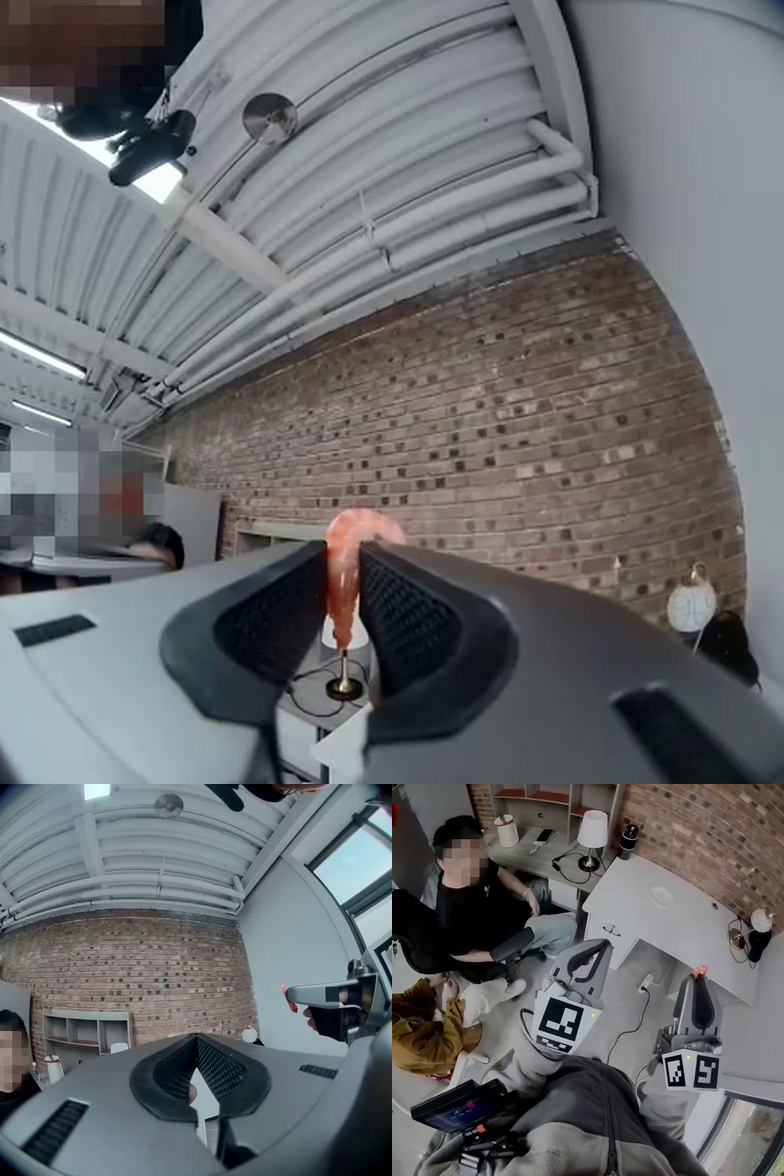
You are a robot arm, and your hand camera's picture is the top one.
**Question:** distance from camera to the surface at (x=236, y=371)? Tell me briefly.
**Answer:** From the viewpoint of this photo, the surface at (x=236, y=371) is 1.972 meters away.

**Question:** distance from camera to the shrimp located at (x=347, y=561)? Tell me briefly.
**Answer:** From the viewpoint of this photo, the shrimp located at (x=347, y=561) is 0.099 meters away.

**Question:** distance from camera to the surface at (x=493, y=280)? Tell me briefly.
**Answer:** From the viewpoint of this photo, the surface at (x=493, y=280) is 1.308 meters away.

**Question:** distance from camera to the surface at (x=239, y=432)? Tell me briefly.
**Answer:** From the viewpoint of this photo, the surface at (x=239, y=432) is 1.724 meters away.

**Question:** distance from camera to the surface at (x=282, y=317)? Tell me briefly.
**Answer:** From the viewpoint of this photo, the surface at (x=282, y=317) is 1.491 meters away.

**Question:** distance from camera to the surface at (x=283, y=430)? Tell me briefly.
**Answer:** From the viewpoint of this photo, the surface at (x=283, y=430) is 1.531 meters away.

